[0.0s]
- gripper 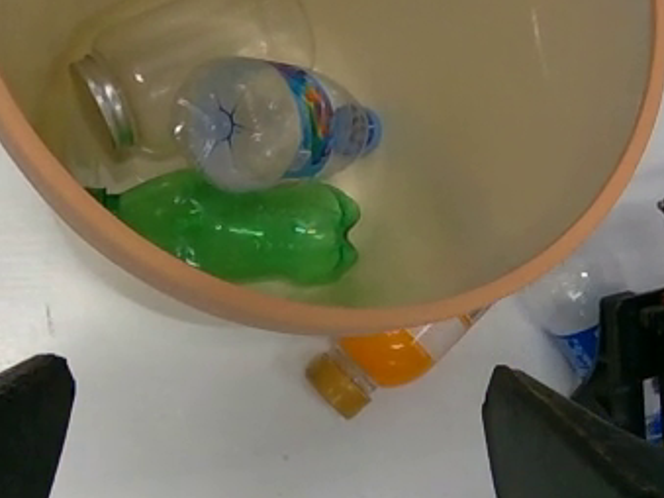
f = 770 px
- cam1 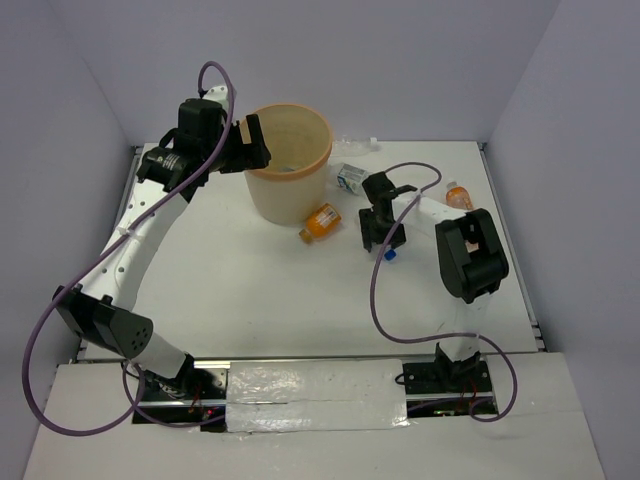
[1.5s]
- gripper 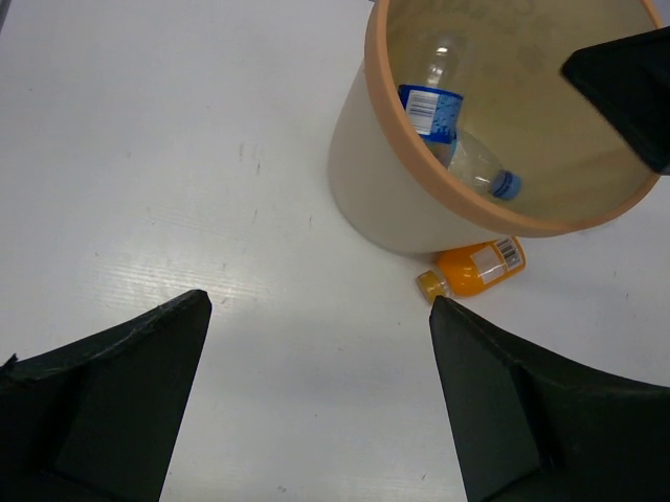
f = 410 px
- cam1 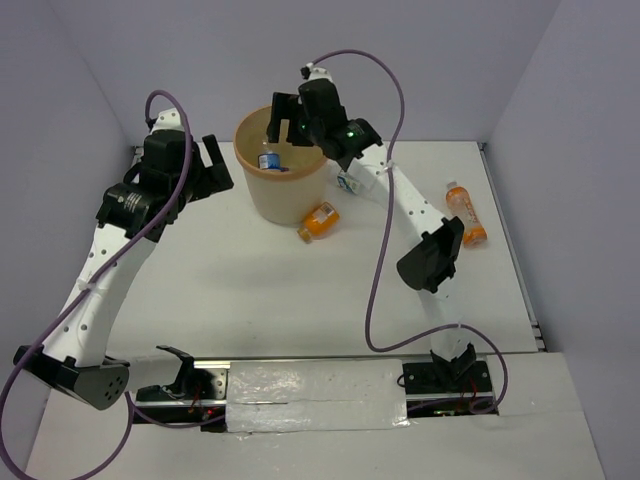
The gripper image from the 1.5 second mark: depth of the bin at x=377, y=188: 34 cm
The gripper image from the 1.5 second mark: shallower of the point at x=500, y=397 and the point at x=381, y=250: the point at x=500, y=397
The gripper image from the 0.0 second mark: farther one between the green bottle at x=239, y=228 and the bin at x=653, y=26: the green bottle
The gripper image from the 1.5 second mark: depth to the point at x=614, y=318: 56 cm
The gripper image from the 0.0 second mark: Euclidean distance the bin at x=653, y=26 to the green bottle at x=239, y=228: 22 cm
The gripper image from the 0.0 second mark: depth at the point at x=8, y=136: 20 cm
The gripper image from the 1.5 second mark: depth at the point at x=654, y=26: 31 cm
